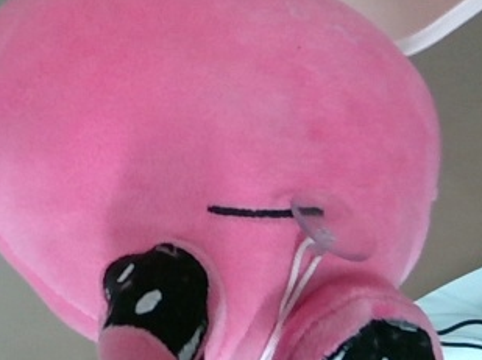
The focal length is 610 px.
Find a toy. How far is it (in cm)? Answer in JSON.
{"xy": [195, 147], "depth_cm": 17.7}
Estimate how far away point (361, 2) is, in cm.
34.6
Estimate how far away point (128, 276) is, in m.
0.152
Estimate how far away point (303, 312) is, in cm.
17.6
